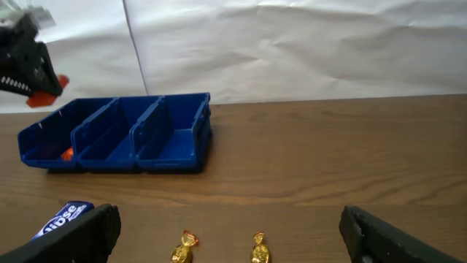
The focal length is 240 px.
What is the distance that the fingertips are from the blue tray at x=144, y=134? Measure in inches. 12.8
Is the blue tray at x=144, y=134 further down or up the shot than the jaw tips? up
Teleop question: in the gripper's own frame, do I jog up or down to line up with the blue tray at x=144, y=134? down
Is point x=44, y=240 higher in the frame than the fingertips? no
